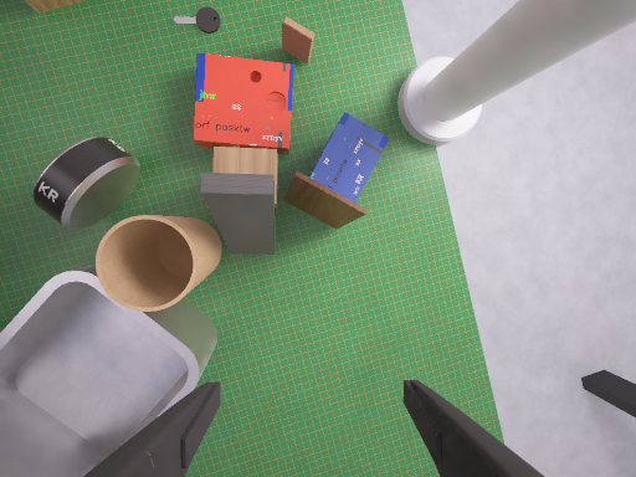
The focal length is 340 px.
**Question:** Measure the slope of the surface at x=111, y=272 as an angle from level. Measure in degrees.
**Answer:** 90

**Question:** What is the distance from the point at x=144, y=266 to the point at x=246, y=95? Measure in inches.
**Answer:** 7

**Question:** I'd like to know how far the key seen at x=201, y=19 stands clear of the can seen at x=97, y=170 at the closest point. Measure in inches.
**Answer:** 5

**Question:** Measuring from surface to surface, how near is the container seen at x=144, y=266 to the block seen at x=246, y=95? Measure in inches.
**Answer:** 3

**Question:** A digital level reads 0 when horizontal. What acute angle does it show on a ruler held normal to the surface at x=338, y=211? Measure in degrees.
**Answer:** 10

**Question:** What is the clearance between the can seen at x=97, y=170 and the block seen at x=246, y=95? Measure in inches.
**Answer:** 2

